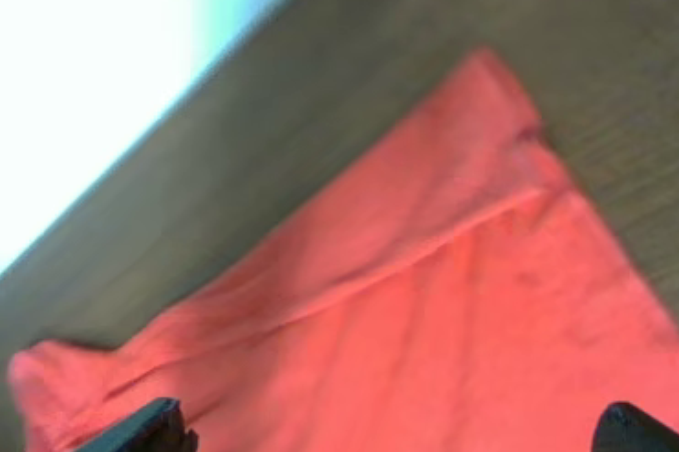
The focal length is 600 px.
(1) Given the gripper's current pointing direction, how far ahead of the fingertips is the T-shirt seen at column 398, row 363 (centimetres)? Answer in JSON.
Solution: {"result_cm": 24.7}
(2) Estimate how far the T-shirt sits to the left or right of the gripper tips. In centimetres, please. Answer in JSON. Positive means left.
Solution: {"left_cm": -0.4}
